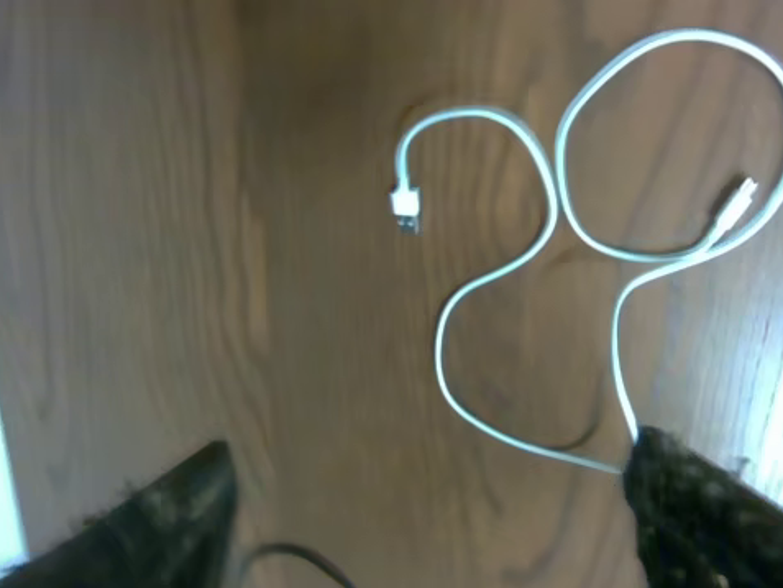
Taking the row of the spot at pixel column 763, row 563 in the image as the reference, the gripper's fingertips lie above it.
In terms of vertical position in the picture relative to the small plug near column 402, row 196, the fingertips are further down.
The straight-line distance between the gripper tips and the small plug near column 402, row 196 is 24.1 cm.
